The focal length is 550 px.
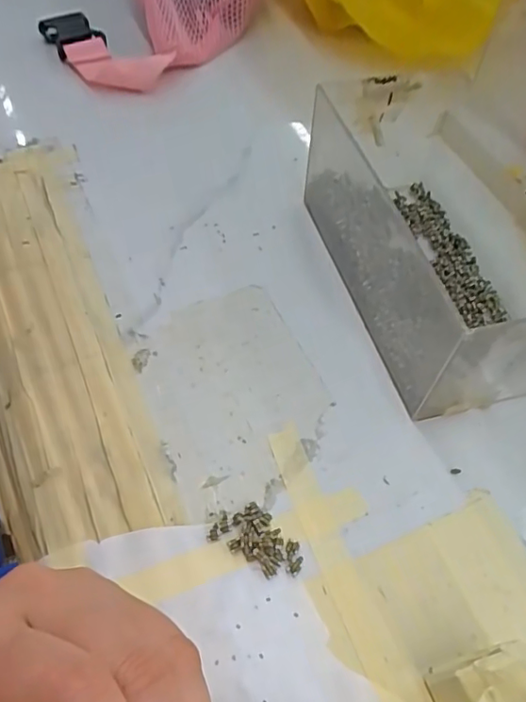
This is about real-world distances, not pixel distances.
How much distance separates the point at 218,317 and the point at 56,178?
14.7 centimetres

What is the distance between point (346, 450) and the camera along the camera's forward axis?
10.46 inches

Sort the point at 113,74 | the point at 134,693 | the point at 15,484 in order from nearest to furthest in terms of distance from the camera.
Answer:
the point at 134,693, the point at 15,484, the point at 113,74

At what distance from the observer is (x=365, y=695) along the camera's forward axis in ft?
0.639

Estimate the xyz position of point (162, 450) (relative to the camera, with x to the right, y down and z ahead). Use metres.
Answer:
(-0.047, 0.048, 0.256)

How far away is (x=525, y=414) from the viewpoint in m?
0.284

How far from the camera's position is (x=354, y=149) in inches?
14.07

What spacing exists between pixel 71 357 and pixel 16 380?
0.093 feet

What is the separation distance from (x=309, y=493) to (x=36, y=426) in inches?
5.11

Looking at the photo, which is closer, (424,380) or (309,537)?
(309,537)

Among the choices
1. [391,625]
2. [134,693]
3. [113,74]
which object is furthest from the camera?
[113,74]

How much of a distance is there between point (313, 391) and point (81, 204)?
19.2 cm

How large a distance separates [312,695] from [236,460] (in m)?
0.106

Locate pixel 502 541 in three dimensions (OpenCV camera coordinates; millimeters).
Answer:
(108, 86, 240)

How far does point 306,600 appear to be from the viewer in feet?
0.711

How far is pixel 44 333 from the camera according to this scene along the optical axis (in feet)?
0.938

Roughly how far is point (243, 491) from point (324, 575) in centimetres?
5.2

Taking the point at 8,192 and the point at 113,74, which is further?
the point at 113,74

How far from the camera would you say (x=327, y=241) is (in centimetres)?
33.5

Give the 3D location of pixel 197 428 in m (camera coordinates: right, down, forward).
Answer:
(-0.032, 0.039, 0.265)

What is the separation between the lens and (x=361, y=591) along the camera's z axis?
0.726 feet

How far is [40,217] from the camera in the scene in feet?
1.125

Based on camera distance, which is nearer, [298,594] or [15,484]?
[298,594]
